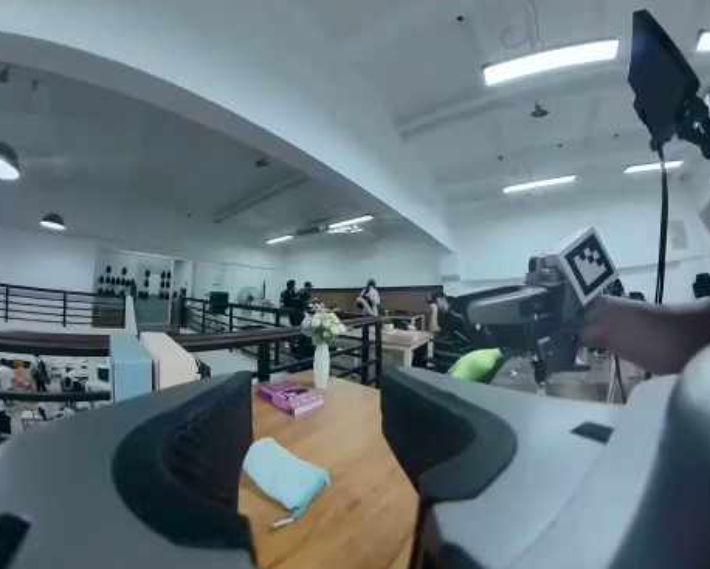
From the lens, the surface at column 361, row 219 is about 4.891 meters away.
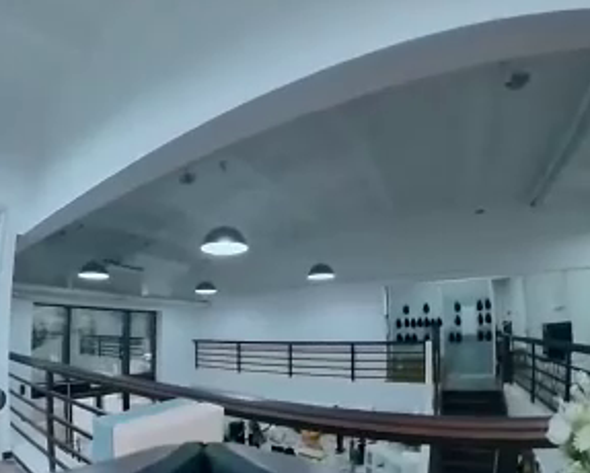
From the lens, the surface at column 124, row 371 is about 5.752 meters away.
